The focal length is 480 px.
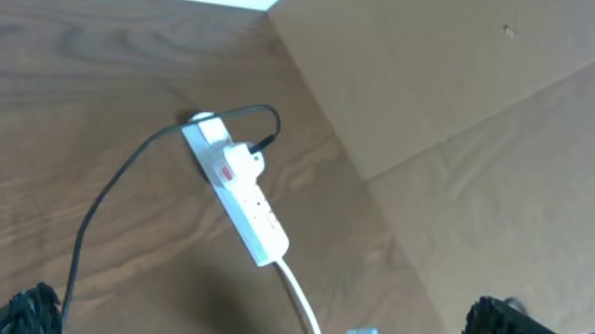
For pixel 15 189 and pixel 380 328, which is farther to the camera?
pixel 380 328

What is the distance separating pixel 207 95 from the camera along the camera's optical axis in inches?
27.62

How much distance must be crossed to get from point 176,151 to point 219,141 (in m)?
0.055

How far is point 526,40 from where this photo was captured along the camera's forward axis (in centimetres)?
80.7

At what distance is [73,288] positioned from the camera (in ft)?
1.303

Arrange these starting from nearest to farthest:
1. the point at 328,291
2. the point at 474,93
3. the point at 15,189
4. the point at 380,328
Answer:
the point at 15,189 → the point at 328,291 → the point at 380,328 → the point at 474,93

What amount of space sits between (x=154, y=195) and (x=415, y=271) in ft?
2.036

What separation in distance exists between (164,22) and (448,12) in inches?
19.18

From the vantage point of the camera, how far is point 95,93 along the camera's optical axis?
52.1 cm

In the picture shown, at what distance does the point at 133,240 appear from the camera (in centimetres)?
47.3

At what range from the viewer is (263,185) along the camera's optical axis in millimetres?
707

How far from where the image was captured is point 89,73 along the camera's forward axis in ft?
1.737

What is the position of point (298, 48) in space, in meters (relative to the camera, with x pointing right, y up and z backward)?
(0.002, 0.245, -0.985)

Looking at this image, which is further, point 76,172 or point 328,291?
point 328,291

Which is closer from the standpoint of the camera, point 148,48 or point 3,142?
point 3,142

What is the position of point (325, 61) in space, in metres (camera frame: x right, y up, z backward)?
(0.055, 0.212, -0.965)

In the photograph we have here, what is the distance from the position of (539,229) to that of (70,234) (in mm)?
762

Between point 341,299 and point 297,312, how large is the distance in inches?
4.62

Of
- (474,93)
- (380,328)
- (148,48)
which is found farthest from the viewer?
(474,93)

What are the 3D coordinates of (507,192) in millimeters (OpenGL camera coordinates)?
(367, -45, -870)

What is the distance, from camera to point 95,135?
0.494 metres

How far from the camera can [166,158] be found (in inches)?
22.30
